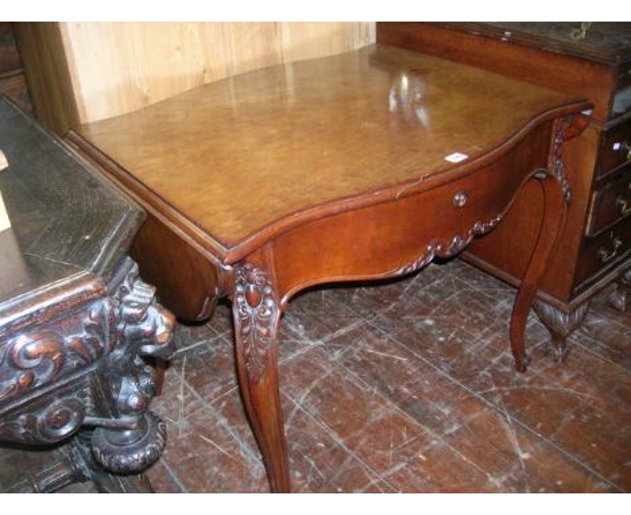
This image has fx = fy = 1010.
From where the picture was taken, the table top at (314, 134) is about 2.2 meters away.
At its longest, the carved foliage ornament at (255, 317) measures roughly 0.2 meters.
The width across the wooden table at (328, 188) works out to 1.0 meters.
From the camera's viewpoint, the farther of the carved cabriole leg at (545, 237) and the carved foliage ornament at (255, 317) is the carved cabriole leg.
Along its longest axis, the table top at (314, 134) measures 1.1 meters.
